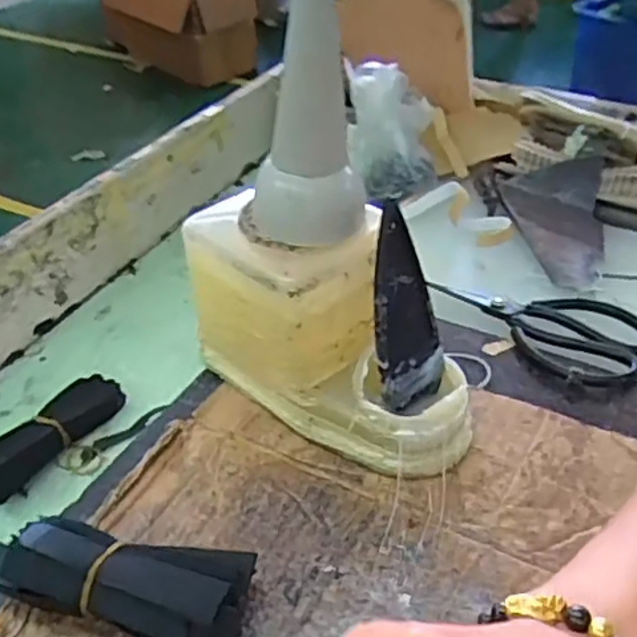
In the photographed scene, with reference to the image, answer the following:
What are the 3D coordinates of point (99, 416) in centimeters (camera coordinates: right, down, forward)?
(-16.4, 7.4, 56.9)

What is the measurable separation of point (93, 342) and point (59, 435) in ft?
0.41

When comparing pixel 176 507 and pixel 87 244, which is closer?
pixel 176 507

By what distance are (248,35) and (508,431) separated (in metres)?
2.52

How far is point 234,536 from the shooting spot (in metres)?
0.45

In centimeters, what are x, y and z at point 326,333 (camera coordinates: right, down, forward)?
(0.5, 0.9, 48.2)

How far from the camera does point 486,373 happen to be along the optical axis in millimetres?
553

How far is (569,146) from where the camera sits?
2.410ft

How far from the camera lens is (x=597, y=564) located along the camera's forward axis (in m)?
0.28

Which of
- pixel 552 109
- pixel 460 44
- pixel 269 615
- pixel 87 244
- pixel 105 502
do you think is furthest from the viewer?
pixel 460 44

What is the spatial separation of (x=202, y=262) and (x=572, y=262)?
0.32 metres

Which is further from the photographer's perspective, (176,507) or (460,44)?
(460,44)

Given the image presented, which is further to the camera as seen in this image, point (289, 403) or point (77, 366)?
point (77, 366)

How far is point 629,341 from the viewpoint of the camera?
1.871 ft

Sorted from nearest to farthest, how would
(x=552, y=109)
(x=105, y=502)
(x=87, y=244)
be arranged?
(x=105, y=502), (x=87, y=244), (x=552, y=109)

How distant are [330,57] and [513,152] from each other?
1.214 feet

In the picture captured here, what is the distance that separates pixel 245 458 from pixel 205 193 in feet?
1.31

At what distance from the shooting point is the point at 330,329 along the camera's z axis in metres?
0.48

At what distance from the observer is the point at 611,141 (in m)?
0.72

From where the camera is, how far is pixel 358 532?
444mm

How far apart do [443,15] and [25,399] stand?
1.831 feet

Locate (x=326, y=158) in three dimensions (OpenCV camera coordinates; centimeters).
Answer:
(0.5, -10.2, 50.3)

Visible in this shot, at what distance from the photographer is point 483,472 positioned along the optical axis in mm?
477
